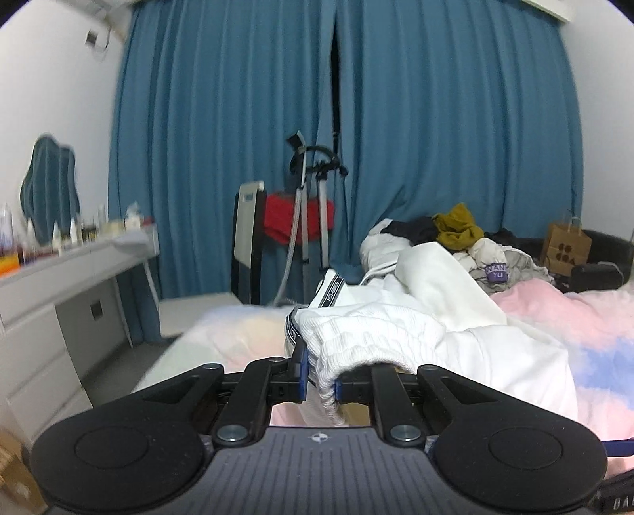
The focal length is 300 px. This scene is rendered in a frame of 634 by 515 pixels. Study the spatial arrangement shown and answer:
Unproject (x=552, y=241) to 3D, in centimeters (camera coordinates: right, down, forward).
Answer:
(141.5, -22.2, 136.8)

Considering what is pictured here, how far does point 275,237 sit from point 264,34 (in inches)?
53.09

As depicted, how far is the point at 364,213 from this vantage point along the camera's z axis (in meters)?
1.68

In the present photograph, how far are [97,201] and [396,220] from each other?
1.97 meters

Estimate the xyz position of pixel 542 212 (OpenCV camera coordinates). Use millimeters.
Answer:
(1502, -438, 1535)

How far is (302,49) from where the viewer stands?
4.656 feet

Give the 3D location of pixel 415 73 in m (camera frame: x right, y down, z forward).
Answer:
(0.584, -1.235, 1.403)

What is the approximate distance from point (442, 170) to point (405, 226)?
0.46 meters

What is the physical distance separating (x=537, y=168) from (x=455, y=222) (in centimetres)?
89.0

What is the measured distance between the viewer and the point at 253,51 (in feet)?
4.68

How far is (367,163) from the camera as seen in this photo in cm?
159.9

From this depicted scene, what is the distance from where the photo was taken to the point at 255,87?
1507mm

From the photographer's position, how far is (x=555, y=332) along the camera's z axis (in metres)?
0.49

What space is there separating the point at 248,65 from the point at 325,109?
0.58 metres

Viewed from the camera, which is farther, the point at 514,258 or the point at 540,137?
the point at 540,137

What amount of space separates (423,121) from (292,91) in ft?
2.62

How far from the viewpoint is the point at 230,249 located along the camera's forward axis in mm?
1751

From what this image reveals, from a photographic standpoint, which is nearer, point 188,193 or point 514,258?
point 514,258

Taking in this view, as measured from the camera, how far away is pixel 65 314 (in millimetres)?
1219

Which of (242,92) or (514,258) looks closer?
(514,258)

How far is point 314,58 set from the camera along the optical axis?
57.12 inches
